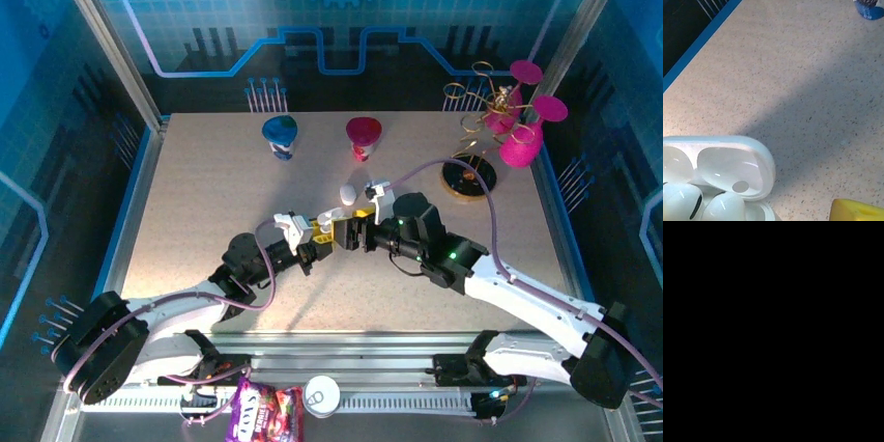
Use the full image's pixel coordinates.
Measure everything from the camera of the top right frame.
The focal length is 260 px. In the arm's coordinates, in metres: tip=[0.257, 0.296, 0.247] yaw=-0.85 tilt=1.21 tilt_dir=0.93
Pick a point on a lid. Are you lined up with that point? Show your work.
Lid: pixel (707, 166)
Spot straight below the gripper: (744, 212)
Error right in the picture ≈ -0.010 m
Error up in the picture ≈ 0.016 m
Picture right, in the arm's axes = (cos(yaw), sin(yaw)) = (cos(-0.85), sin(-0.85)) = (0.660, -0.751)
Picture up, in the arm's axes = (-sin(yaw), cos(yaw)) = (0.751, 0.660)
Move = error right × picture right + error up × picture up = -0.010 × (0.660, -0.751) + 0.016 × (0.751, 0.660) = (0.005, 0.018) m
New position = tip + move = (0.257, 0.296) + (0.005, 0.018) = (0.262, 0.314) m
Distance to move = √(0.005² + 0.018²) = 0.019 m
Lined up (within 0.02 m)? 0.019 < 0.02, so yes
